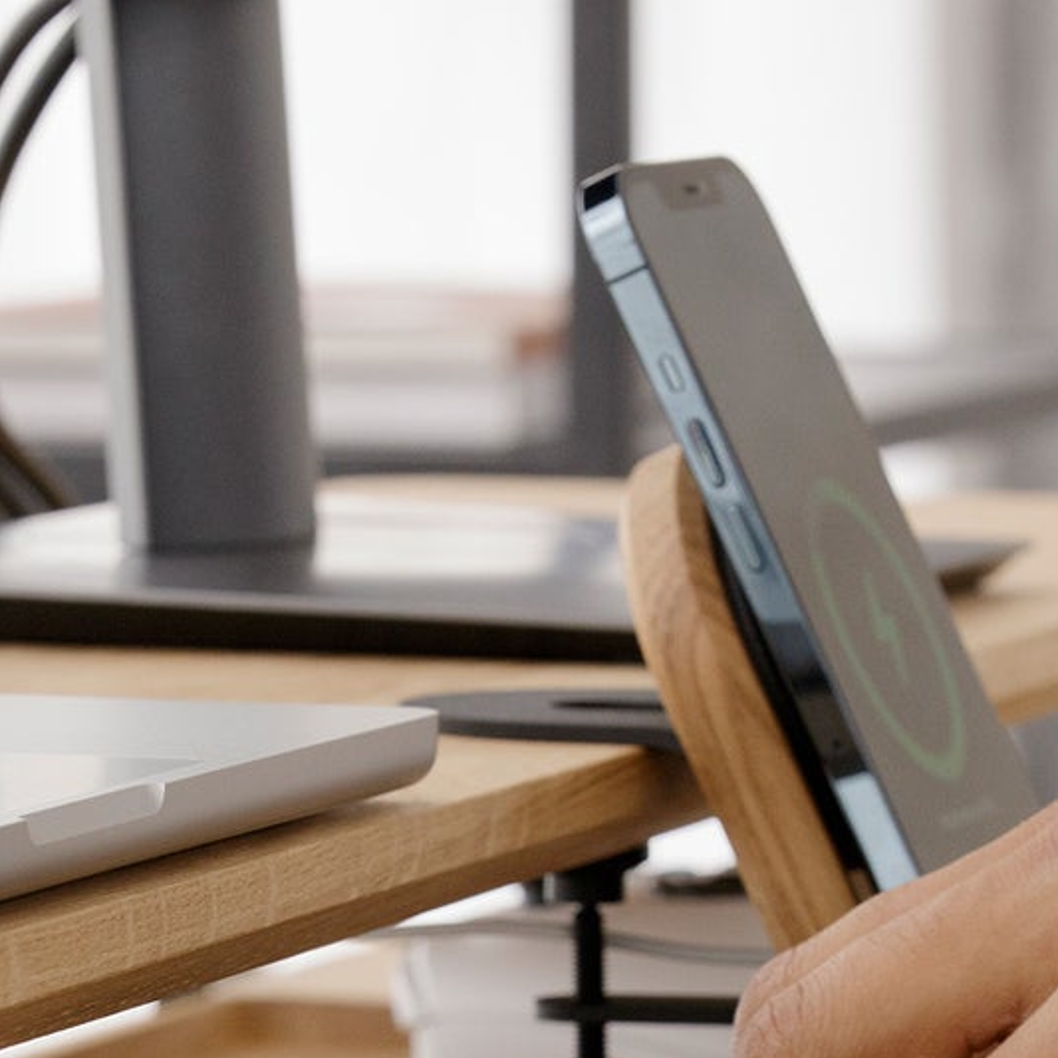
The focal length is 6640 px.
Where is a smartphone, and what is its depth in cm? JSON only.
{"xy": [808, 523], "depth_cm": 114.3}
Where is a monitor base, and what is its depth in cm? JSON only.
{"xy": [276, 584], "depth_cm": 126.1}
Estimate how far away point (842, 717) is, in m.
1.121
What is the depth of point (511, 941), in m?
1.305
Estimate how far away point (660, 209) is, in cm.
115.5
